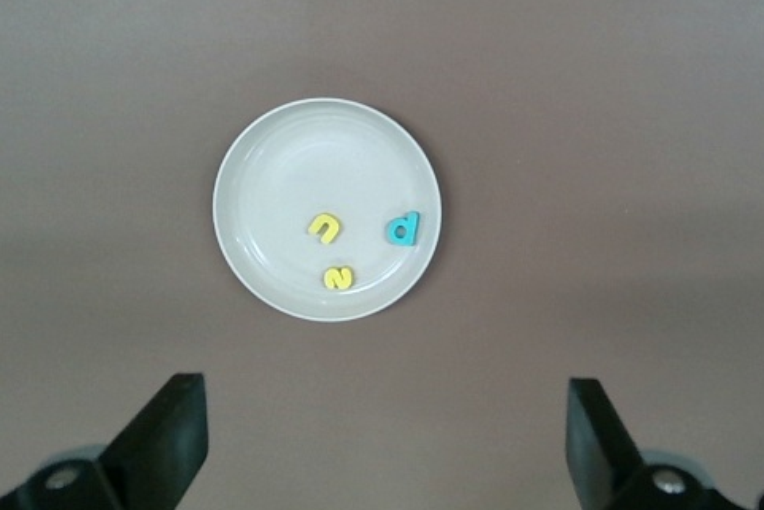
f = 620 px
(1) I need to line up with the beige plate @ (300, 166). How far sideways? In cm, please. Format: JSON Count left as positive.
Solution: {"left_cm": 10.2}
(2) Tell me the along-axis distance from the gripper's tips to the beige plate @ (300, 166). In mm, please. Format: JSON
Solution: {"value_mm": 387}
